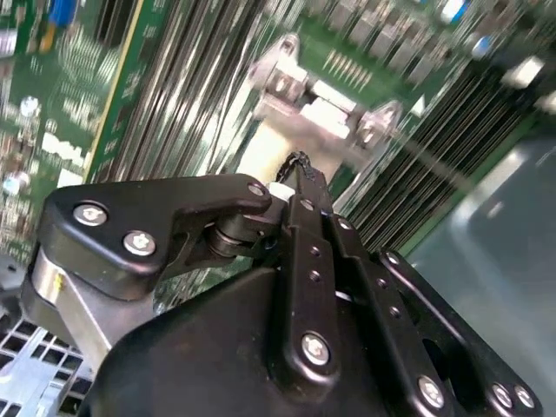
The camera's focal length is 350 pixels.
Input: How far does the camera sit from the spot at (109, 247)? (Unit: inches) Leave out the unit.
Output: 2.7
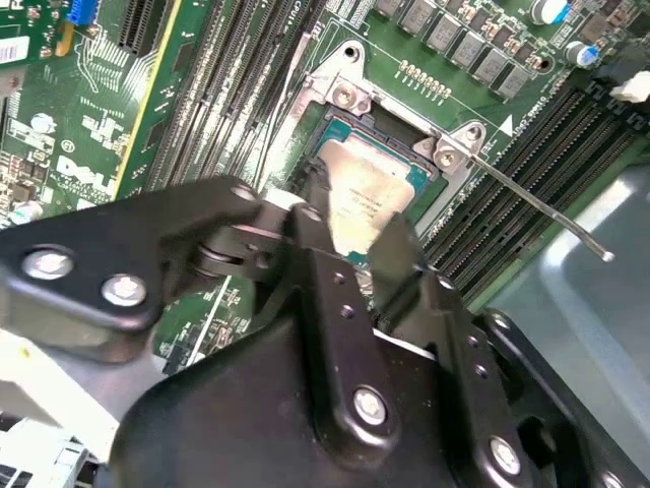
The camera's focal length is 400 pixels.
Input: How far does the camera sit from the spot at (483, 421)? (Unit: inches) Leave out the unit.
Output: 2.9
